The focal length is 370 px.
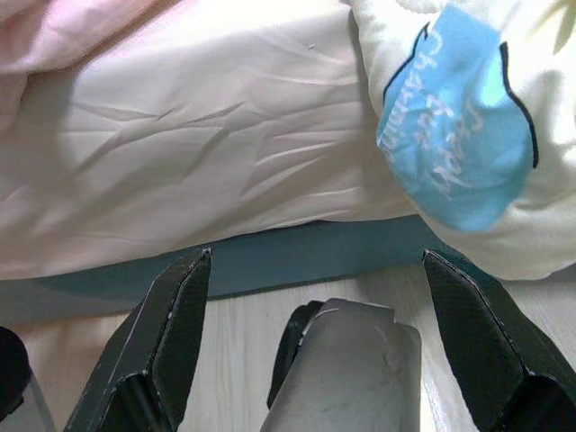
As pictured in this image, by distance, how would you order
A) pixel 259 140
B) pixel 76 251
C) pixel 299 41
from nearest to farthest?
pixel 299 41
pixel 259 140
pixel 76 251

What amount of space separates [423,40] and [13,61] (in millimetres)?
201

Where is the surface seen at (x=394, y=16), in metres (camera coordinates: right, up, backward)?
(0.046, 0.086, -0.160)

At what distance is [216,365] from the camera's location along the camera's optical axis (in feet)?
1.67

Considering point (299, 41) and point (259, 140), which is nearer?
point (299, 41)

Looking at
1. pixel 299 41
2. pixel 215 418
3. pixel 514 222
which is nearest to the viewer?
pixel 514 222

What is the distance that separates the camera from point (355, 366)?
0.599 feet

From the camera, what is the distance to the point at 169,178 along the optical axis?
0.26 meters

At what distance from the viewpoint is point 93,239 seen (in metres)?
0.32

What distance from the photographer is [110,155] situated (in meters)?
0.24

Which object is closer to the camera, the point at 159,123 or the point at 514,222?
the point at 514,222

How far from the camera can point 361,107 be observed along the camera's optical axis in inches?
8.45

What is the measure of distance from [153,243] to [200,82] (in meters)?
0.18

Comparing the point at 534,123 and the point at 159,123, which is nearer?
the point at 534,123

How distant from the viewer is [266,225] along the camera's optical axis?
0.35 m

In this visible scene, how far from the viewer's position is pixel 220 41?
0.636 feet

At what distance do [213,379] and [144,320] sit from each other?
1.567 feet

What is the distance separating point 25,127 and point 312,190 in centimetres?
19.2

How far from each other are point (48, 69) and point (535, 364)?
0.797 ft

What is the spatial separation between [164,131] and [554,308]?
52.3 centimetres

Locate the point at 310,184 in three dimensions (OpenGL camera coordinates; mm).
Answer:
(16, 21, -276)

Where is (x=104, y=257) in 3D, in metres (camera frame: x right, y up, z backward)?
(-0.180, -0.045, -0.355)

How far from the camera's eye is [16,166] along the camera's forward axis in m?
0.24
